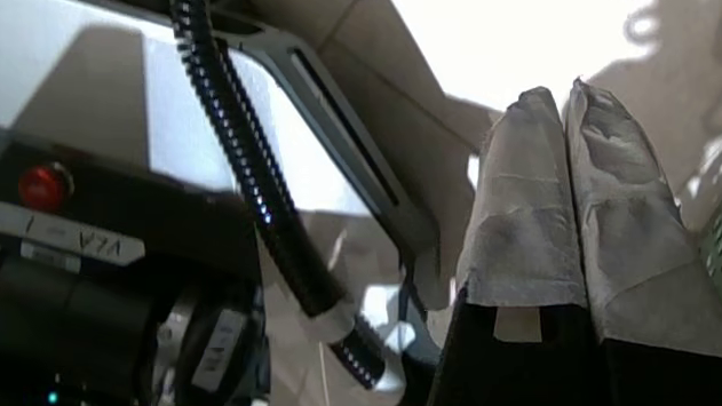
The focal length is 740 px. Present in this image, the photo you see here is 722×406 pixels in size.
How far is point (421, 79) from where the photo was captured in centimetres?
63.9

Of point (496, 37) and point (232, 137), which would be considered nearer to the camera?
point (232, 137)

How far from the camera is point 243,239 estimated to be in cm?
48.7

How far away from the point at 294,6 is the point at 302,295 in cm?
28.5

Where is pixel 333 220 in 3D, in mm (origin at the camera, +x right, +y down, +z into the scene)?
(-15, 10, 485)

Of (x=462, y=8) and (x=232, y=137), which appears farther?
(x=462, y=8)

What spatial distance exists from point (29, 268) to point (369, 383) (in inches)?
9.07

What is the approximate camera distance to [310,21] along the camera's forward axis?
0.648 metres

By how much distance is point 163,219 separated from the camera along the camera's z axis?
48.8 cm

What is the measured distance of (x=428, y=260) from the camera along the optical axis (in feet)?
1.761

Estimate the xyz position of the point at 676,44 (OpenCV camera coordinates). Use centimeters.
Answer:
(25.4, -12.7, 55.8)

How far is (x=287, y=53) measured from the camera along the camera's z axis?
1.558ft

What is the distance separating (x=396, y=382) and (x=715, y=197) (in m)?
0.313

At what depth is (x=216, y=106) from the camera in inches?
16.68

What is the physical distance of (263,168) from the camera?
1.432 ft

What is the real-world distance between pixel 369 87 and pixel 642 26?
0.785 ft

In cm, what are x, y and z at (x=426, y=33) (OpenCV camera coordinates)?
(5.6, -14.3, 62.0)

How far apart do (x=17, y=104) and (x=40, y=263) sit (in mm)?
108

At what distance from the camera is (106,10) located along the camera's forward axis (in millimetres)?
443

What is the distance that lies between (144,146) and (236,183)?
2.28 inches
